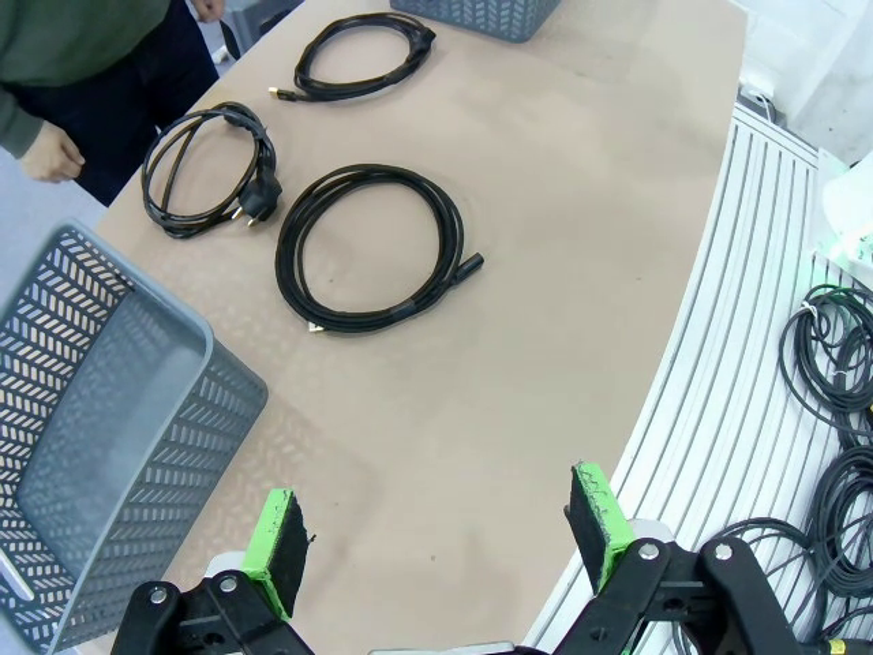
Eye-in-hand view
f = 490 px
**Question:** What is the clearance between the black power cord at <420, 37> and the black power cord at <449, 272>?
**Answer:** About 10 cm

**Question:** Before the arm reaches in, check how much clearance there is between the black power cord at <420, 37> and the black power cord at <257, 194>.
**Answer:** About 4 cm

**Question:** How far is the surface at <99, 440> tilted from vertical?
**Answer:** About 89 deg

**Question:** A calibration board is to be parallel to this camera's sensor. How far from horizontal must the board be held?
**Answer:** About 19 deg

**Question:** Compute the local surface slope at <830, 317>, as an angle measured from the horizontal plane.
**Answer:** About 5 deg

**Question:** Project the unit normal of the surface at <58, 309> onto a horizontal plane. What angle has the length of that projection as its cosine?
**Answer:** About 2 deg

